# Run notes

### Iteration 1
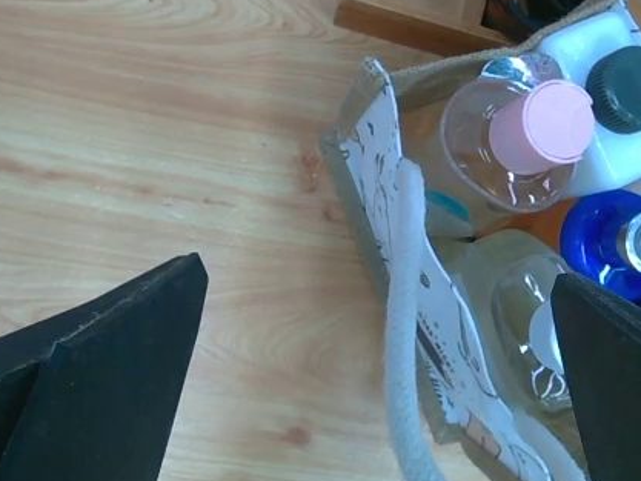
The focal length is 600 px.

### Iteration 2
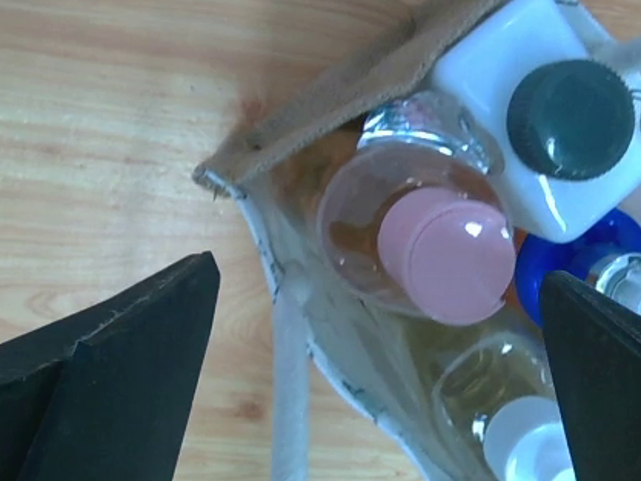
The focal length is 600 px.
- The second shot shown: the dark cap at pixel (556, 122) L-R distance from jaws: 4.9 cm right

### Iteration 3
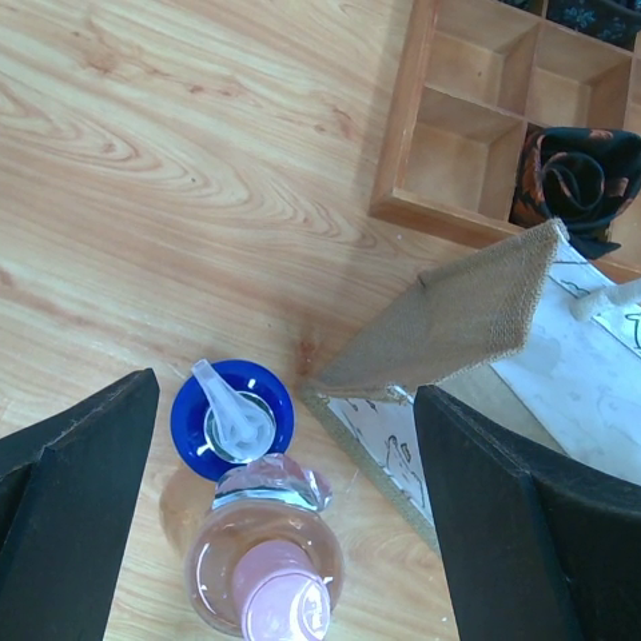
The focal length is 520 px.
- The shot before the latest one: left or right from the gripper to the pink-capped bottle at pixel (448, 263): right
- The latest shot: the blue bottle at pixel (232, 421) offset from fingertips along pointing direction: 1.1 cm
